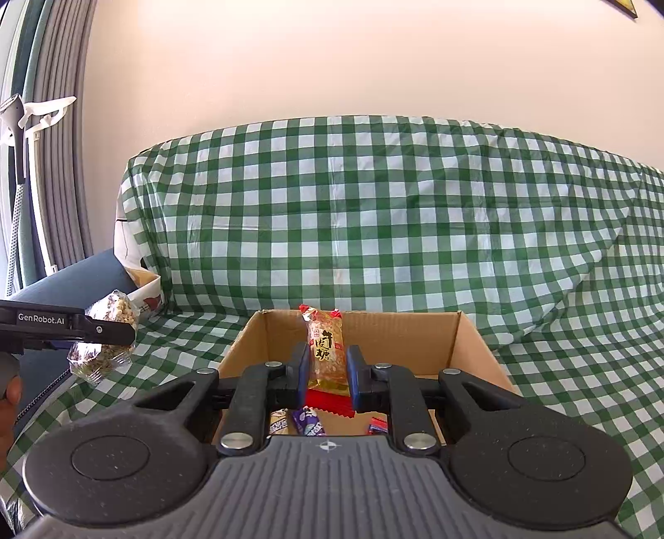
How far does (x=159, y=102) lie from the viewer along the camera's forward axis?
749 millimetres

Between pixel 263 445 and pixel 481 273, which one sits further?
pixel 481 273

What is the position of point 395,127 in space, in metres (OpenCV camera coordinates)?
(0.148, -0.329, 0.612)

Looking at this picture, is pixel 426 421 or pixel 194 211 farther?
pixel 194 211

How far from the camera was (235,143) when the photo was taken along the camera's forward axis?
25.28 inches

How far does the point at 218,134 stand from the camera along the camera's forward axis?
2.141 feet

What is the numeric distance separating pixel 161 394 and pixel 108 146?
1.13m

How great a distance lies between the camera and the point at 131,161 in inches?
24.61

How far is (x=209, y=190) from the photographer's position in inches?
25.23

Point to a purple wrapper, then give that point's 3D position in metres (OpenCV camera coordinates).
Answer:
(309, 421), at (-0.018, 0.146, 0.291)

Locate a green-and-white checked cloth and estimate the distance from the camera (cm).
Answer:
(374, 231), 62.4 cm

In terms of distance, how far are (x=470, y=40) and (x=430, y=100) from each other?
257mm

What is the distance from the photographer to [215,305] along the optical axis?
65.5 cm

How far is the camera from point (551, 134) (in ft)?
2.17

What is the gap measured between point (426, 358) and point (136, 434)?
41.6 centimetres

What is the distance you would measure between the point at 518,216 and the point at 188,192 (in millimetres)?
737

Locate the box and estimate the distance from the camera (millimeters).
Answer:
(452, 332), 397 millimeters

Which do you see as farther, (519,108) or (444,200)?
(519,108)

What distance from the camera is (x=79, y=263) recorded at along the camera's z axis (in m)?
0.53

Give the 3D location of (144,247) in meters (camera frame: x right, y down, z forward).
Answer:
(-0.416, -0.068, 0.617)

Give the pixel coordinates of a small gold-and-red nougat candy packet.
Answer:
(327, 353)
